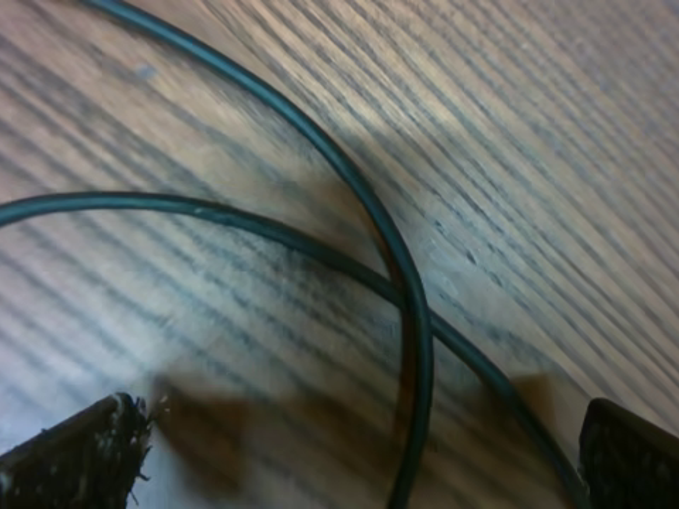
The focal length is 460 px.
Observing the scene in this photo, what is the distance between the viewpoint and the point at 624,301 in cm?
10.6

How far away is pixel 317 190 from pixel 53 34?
6.9 cm

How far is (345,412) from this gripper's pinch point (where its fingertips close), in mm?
13

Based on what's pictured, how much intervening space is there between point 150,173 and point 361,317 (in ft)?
0.191

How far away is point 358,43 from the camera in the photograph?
106 millimetres

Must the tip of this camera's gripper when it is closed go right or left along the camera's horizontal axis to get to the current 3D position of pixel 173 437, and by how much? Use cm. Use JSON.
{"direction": "left", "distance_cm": 4.4}

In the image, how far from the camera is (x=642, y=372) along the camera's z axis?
10.6cm

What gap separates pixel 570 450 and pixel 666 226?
0.194 ft

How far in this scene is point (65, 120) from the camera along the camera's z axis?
4.20 inches

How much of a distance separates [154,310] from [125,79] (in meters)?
0.053

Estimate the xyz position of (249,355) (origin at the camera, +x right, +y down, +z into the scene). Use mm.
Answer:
(-20, 23, 107)

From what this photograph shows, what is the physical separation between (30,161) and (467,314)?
4.15 inches

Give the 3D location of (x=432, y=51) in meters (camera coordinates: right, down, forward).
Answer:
(0.022, -0.048, 0.106)

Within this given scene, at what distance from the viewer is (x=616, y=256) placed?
10.6 cm

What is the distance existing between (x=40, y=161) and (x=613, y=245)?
135mm

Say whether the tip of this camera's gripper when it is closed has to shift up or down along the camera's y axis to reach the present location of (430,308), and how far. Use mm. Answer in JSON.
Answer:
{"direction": "up", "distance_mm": 22}

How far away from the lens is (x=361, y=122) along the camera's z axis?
0.107 meters

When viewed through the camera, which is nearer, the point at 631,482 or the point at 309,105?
the point at 631,482

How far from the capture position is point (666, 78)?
0.348 feet

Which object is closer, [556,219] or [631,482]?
[631,482]

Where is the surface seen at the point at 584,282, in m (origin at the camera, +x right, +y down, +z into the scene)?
(0.059, 0.007, 0.106)

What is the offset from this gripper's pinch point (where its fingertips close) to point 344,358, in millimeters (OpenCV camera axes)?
(-5, -10, 12)

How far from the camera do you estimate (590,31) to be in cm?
10.6

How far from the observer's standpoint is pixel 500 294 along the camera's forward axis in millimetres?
107
